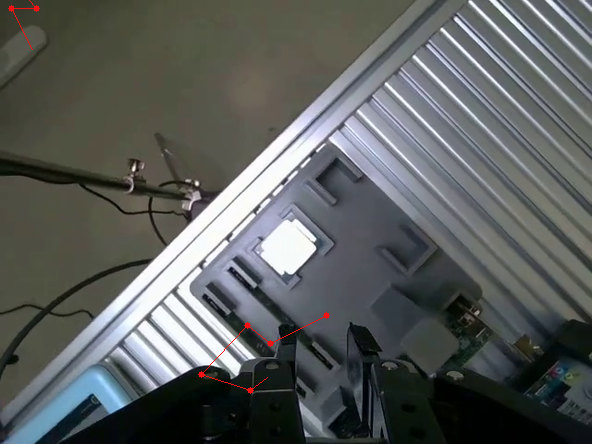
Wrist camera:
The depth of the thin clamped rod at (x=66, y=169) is 16 inches.
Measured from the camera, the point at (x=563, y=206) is 14 inches away.
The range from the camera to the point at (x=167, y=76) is 49 inches.
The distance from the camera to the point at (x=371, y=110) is 15 inches.
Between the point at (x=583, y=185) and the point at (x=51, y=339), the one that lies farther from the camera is the point at (x=51, y=339).
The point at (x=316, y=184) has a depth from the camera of 13 inches.
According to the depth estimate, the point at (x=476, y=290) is 14 inches from the camera.
